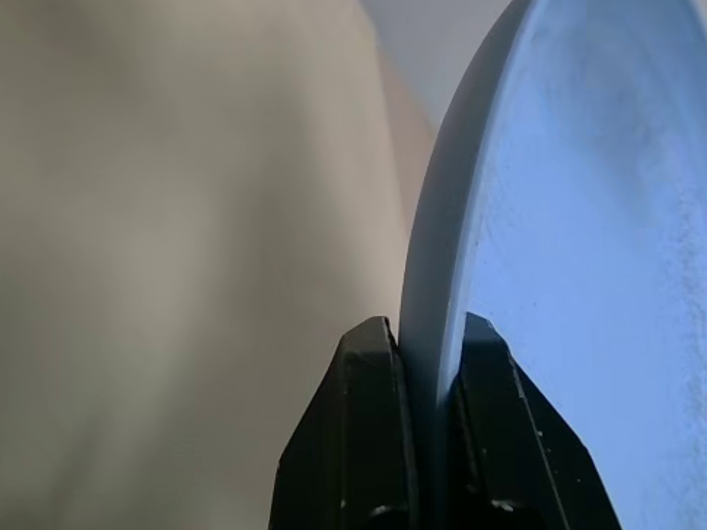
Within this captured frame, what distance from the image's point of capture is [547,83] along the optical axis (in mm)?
136

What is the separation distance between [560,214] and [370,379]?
0.296 ft

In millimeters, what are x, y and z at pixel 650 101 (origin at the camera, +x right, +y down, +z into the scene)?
(89, -49, 174)

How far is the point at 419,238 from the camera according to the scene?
81 mm

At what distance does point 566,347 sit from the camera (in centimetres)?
13.9

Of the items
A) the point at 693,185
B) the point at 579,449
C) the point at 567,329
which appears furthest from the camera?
the point at 693,185

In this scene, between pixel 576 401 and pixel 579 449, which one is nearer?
pixel 579 449

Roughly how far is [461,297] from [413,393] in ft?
0.045

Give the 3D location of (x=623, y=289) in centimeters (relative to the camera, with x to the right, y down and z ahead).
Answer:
(7.8, 0.7, 16.6)

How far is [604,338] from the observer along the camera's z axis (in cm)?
15.5

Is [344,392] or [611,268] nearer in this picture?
[344,392]

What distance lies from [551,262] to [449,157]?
0.064 m

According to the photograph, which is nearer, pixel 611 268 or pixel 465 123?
pixel 465 123

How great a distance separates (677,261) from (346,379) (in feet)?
0.535

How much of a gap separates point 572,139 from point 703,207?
0.083 m

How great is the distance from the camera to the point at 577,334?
144mm

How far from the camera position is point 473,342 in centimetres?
7.5

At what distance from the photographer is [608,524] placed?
5.9 centimetres

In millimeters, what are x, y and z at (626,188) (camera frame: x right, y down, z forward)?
(79, -22, 169)

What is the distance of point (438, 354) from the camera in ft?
0.231

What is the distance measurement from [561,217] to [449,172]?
0.230 ft

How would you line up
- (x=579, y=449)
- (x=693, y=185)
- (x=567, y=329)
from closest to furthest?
(x=579, y=449) → (x=567, y=329) → (x=693, y=185)

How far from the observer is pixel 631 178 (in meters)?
0.172
